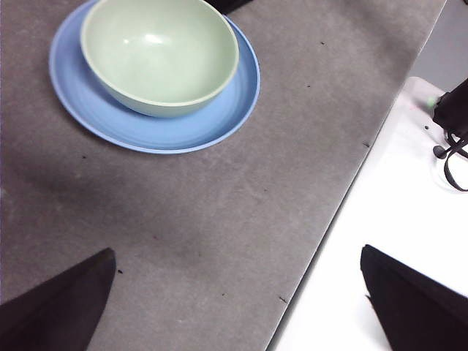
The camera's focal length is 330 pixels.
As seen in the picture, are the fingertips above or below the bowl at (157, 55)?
In the picture, the fingertips are below the bowl at (157, 55).
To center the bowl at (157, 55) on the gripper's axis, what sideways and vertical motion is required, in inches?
Move 4 inches left and 3 inches up.
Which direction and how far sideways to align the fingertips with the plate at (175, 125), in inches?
From here, 3 inches left.
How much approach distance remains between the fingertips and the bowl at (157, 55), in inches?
Approximately 12 inches.
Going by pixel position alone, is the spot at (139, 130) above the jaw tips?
Yes.
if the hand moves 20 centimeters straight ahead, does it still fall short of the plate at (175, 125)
Yes.
